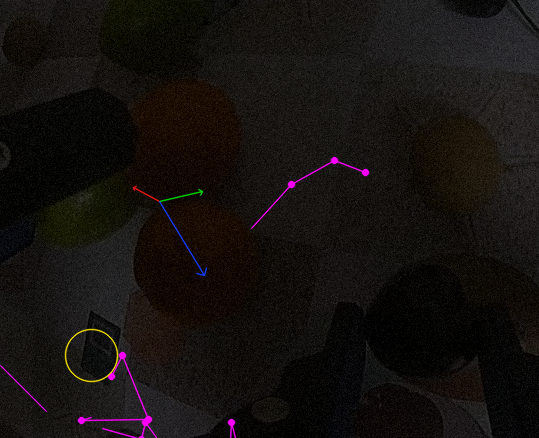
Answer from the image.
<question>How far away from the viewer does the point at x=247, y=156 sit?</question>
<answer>16.7 centimeters</answer>
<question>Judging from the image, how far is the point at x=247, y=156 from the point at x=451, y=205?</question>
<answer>7.5 centimeters</answer>
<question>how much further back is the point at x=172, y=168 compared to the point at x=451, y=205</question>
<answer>2.9 centimeters</answer>
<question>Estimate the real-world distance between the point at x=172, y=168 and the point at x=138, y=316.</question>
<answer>6.4 centimeters</answer>
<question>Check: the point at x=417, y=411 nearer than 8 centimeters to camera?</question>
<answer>nope</answer>
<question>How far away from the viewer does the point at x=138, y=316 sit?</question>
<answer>17.9 centimeters</answer>
